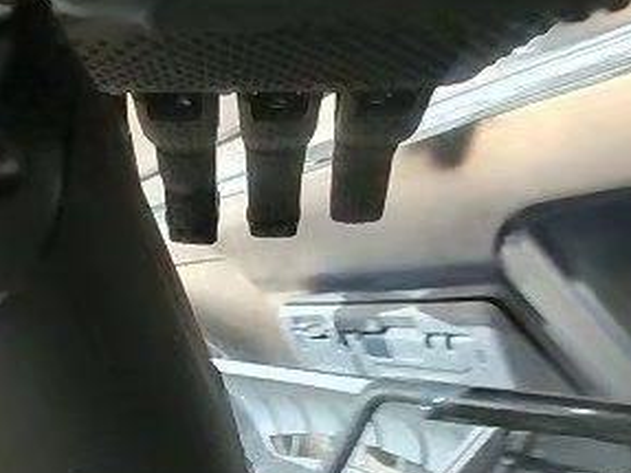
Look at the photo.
farther target (point (443, 218), point (456, 47)) - Point (443, 218)
point (486, 49) distance from viewpoint - 7.3 centimeters
camera-to-point (399, 31) distance - 6.6 centimeters
straight-line distance point (172, 447) to point (399, 31) - 4.6 centimeters
